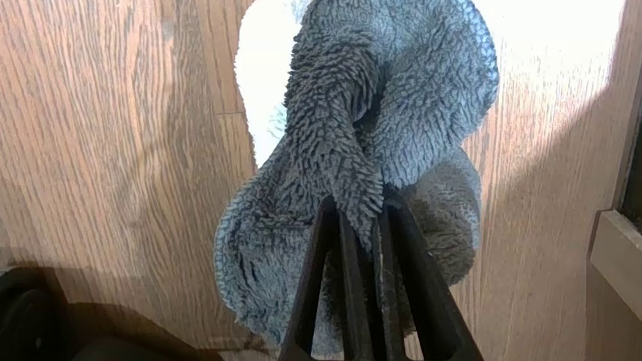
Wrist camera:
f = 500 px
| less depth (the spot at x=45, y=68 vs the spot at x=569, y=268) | the spot at x=45, y=68 |
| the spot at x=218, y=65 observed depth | 42.7 cm |
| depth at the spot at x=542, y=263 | 49.4 cm |
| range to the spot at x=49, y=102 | 44.2 cm |
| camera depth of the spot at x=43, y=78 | 43.4 cm |
